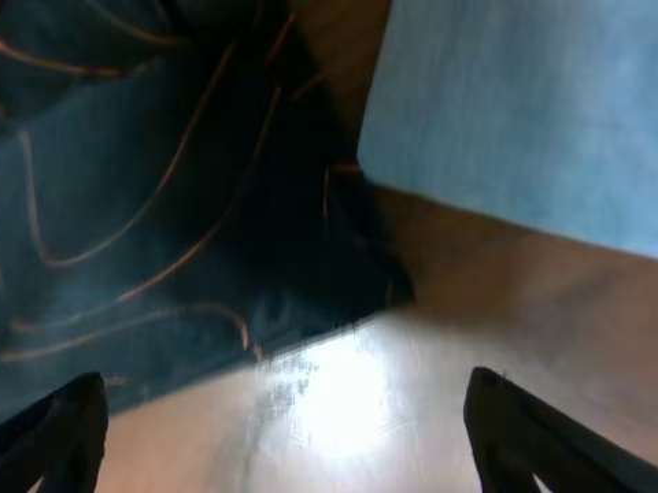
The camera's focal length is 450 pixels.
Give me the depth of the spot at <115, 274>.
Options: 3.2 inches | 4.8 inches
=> 4.8 inches
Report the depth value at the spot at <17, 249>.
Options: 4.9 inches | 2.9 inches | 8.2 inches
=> 4.9 inches
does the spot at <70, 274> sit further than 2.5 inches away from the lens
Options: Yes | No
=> Yes
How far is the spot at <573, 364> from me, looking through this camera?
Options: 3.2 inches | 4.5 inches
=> 4.5 inches
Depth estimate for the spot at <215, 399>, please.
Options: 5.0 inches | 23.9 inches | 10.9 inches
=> 5.0 inches
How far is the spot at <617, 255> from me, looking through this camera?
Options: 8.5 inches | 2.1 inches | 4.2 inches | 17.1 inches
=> 4.2 inches
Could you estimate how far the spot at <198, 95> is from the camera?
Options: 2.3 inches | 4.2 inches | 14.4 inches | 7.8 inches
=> 4.2 inches
